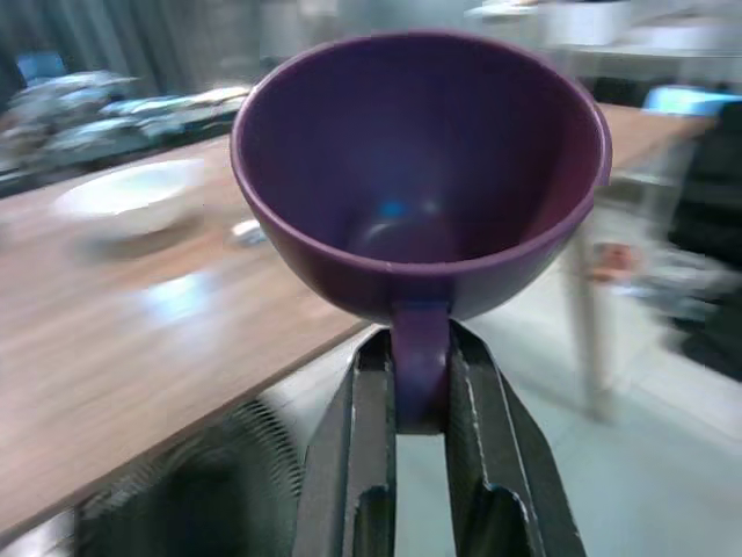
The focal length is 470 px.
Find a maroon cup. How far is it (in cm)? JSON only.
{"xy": [419, 171], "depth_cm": 16.4}
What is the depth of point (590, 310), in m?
0.868
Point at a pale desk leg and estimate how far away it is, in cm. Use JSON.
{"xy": [588, 324], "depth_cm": 90.4}
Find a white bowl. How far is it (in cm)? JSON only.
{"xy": [117, 196], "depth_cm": 57.3}
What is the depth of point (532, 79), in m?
0.119
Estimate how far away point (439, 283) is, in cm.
8.8
